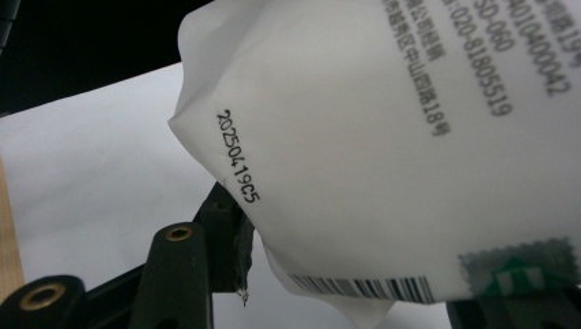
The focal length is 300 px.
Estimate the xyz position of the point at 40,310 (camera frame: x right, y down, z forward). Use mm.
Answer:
(-45, 27, 54)

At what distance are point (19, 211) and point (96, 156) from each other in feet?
0.196

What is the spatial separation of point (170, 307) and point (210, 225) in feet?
0.088

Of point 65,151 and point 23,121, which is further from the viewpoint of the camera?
point 23,121

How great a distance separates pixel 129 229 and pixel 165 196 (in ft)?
0.096

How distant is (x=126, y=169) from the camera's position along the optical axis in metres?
0.221

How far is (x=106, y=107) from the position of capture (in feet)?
0.965

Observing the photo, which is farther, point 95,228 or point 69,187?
point 69,187

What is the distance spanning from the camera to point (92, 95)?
12.45 inches

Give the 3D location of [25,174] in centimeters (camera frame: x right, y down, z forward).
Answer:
(-19.8, 0.8, 22.1)

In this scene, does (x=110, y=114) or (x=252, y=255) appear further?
(x=110, y=114)

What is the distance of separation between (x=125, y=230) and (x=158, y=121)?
12.3cm

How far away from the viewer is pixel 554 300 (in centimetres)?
5.2

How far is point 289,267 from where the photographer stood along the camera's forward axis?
7.8 centimetres

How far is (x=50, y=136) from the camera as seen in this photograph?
260mm

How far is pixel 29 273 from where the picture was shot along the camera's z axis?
159 millimetres

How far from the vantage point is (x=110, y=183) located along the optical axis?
21.0 centimetres
